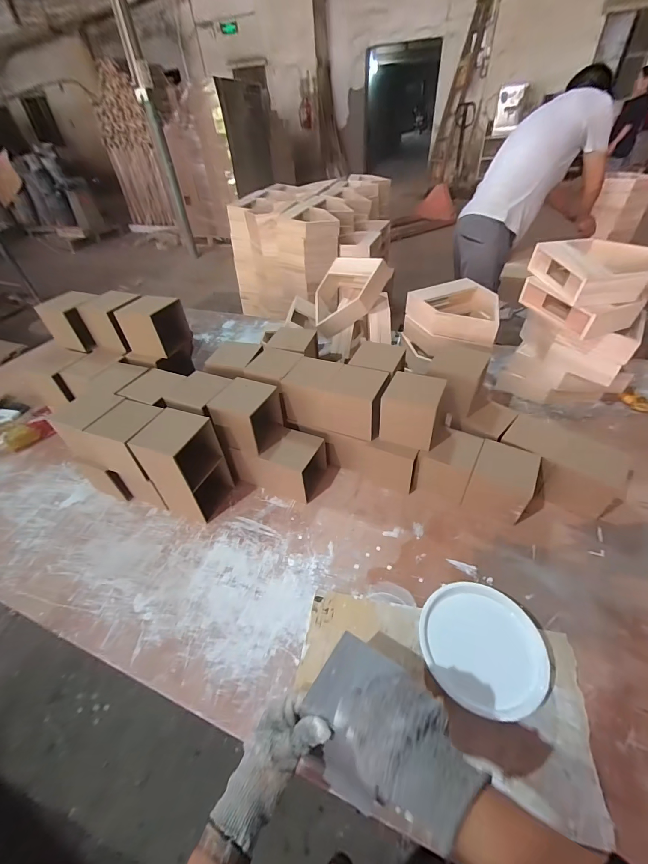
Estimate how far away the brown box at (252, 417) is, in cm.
75.6
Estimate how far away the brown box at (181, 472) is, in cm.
74.0
